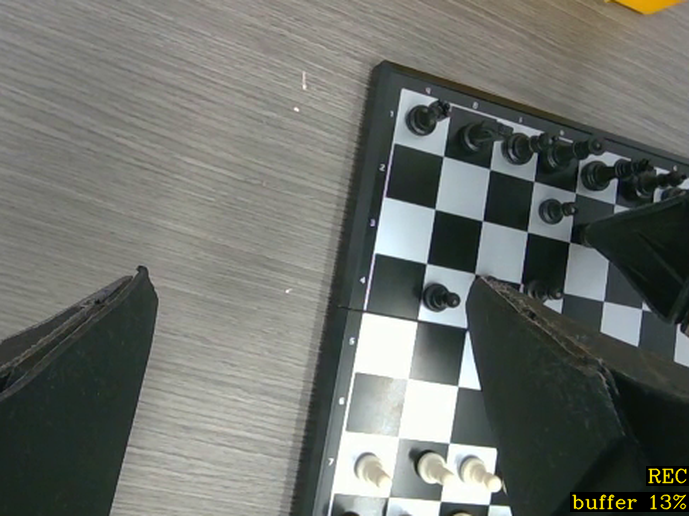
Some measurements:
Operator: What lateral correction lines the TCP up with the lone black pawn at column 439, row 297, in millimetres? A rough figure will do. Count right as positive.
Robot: 66
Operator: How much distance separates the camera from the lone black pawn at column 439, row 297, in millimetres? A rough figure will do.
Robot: 305
